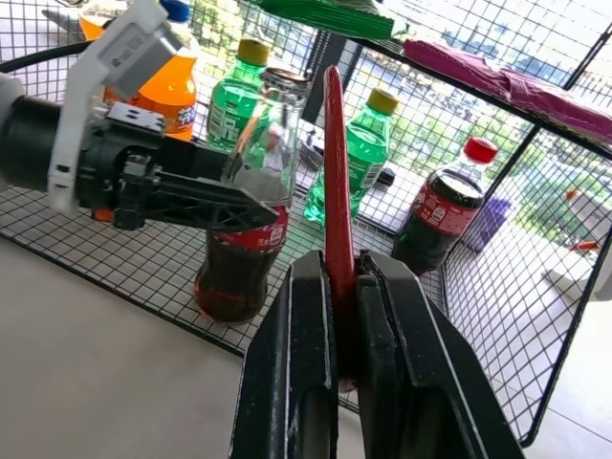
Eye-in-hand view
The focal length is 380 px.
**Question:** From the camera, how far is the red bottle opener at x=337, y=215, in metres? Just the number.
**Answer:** 0.087

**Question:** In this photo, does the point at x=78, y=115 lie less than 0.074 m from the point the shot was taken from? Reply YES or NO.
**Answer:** NO

